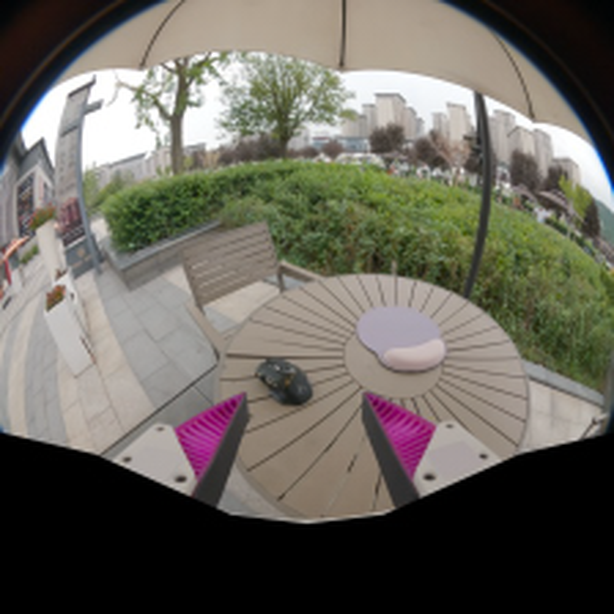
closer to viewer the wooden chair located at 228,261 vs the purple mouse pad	The purple mouse pad.
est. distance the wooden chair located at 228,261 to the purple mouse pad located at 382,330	81.2 centimetres.
